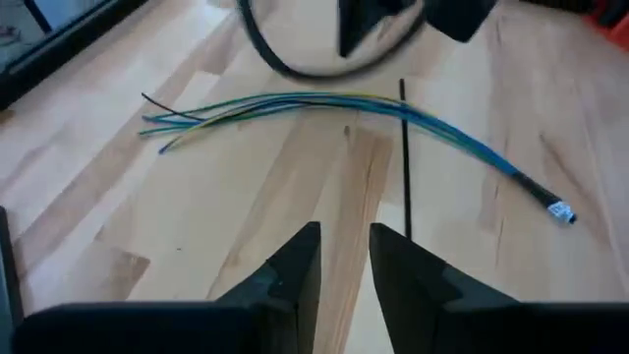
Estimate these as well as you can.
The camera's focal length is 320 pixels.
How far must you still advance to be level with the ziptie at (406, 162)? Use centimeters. I'd say 18.0 cm.
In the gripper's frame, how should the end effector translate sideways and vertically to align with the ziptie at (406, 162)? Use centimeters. Move 7.0 cm right and 2.8 cm down.
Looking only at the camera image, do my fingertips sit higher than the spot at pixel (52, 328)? Yes.
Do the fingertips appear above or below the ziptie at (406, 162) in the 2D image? The fingertips appear below the ziptie at (406, 162) in the 2D image.
